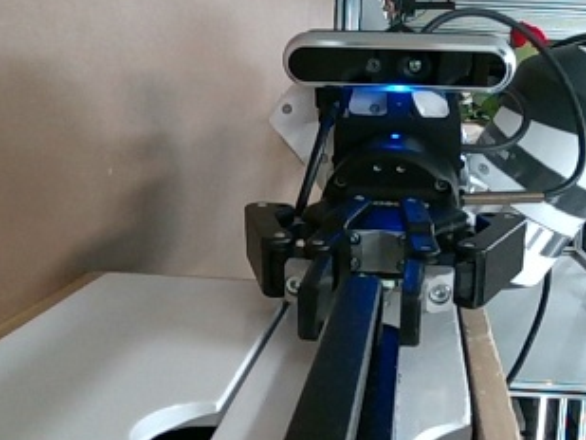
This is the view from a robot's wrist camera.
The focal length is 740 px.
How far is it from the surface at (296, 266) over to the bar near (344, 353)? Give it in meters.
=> Measured point to point, the surface at (296, 266) and the bar near (344, 353) are 0.122m apart.
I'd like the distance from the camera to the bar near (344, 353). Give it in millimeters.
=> The estimated depth of the bar near (344, 353) from the camera is 185mm.
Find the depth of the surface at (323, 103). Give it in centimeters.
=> The surface at (323, 103) lies at roughly 38.1cm from the camera.
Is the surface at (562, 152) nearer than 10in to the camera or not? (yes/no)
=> no
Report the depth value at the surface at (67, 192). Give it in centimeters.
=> From where the picture was taken, the surface at (67, 192) is about 37.7cm away.
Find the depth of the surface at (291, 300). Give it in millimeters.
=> The surface at (291, 300) appears at a camera distance of 312mm.
